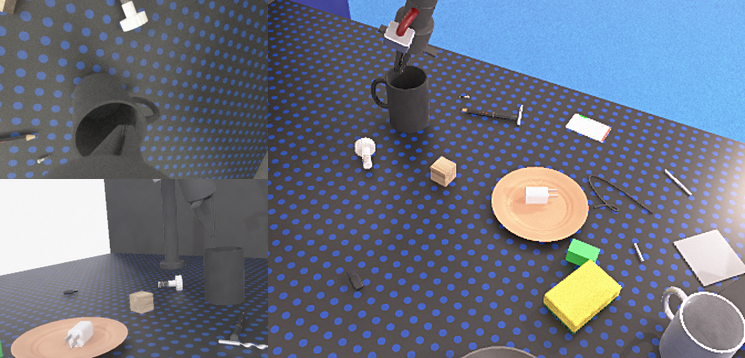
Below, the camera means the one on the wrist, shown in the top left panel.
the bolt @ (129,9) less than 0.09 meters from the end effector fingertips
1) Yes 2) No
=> 2
